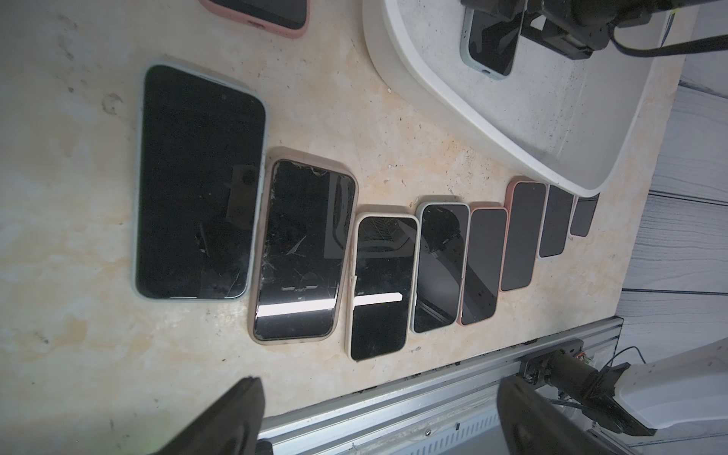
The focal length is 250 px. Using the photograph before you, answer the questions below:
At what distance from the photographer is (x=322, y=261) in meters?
0.236

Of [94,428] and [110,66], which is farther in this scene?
[94,428]

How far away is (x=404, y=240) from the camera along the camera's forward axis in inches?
10.71

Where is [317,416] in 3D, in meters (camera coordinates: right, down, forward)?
(-0.056, 0.173, 0.266)

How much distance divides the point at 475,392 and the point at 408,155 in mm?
346

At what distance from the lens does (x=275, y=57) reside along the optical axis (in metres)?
0.193

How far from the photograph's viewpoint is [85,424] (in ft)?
0.588

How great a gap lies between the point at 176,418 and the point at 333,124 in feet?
0.865

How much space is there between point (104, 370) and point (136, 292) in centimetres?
5.6

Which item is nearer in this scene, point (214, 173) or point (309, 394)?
point (214, 173)

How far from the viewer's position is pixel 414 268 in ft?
0.938

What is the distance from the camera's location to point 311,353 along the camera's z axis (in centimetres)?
25.6

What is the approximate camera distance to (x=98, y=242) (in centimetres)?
16.8

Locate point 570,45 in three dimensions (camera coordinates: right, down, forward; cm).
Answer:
(17.6, -16.1, 22.5)

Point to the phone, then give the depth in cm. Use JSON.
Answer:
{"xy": [492, 43], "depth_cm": 26.3}

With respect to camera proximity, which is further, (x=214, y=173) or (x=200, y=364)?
(x=200, y=364)

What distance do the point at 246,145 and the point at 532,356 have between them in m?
0.513

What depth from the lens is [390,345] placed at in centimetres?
28.9
